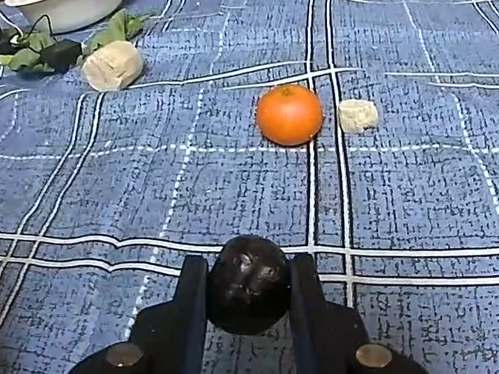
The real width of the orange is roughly 35 mm.
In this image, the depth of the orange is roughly 236 mm.
